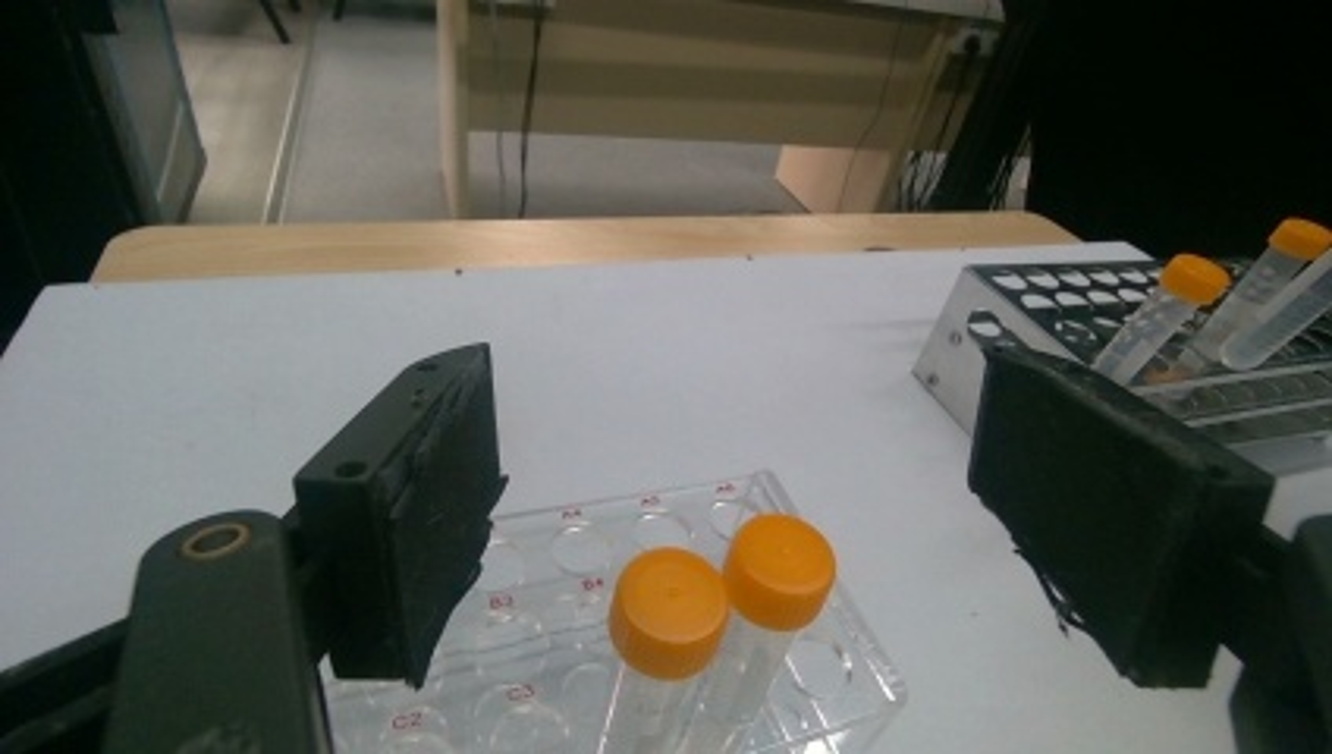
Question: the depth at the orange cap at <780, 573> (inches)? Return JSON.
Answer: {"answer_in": 5.0}

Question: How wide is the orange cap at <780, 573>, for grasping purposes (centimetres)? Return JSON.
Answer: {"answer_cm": 1.9}

